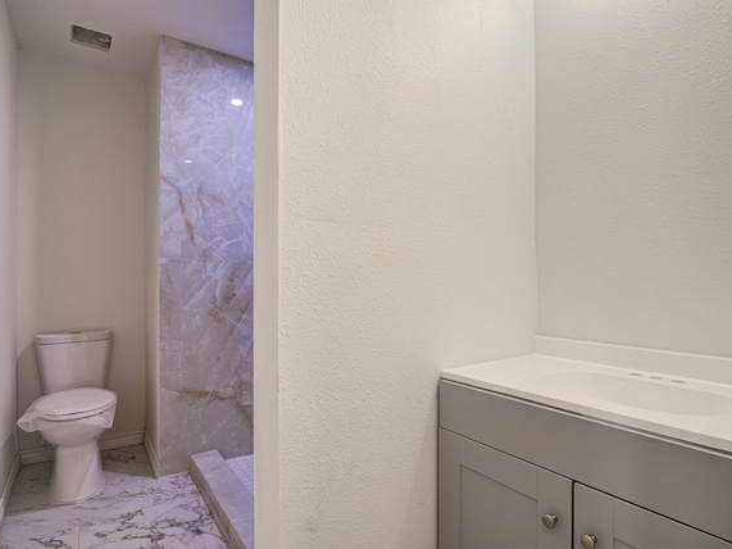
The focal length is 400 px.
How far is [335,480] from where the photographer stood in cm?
100

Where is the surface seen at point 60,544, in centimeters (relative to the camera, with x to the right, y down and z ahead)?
(-132, 117, 168)

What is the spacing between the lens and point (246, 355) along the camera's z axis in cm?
254

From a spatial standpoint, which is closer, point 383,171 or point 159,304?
point 383,171

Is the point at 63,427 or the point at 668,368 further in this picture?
the point at 63,427

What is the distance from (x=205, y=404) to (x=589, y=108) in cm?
242

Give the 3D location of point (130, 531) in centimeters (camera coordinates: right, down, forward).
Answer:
(-108, 117, 178)

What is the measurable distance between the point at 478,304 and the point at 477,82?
0.75 meters

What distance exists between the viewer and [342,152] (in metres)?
1.01

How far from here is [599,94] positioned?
1.41 meters

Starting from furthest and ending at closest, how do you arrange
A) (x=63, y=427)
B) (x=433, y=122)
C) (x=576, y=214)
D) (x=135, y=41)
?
(x=135, y=41)
(x=63, y=427)
(x=576, y=214)
(x=433, y=122)

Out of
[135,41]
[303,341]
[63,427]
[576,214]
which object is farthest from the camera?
[135,41]

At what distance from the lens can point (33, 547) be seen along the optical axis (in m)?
1.66

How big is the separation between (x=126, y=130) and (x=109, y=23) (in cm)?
73

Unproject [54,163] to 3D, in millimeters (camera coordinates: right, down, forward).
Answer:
(-2007, -713, 2495)

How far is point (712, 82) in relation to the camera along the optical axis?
1163 millimetres

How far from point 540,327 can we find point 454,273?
54 cm

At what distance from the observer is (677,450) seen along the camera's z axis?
78 centimetres

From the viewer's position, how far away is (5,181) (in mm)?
2053

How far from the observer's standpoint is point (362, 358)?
1050 mm

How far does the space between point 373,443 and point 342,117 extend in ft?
2.82

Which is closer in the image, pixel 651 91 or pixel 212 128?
pixel 651 91

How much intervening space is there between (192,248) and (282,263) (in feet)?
5.50
